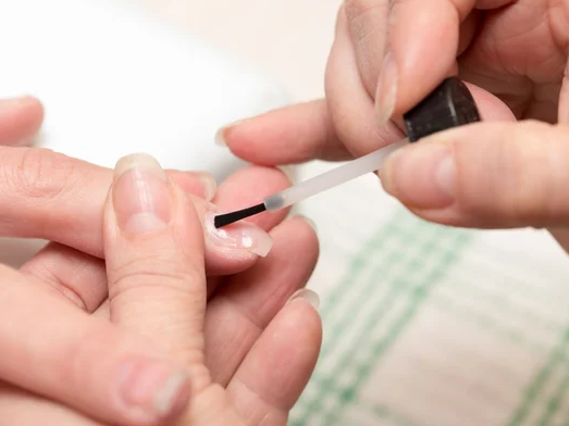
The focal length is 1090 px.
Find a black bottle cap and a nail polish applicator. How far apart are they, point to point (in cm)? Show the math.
Black bottle cap: at (442, 110), depth ≈ 21.4 cm
Nail polish applicator: at (417, 127), depth ≈ 21.7 cm
Gap in the image plane ≈ 0.6 cm
Depth gap = 21.7 - 21.4 = 0.3 cm
Distance = √(gap in the image plane² + depth gap²) = √(0.6² + 0.3²) = 0.7 cm
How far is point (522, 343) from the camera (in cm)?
31.2
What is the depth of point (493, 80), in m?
0.283
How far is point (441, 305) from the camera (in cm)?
32.0
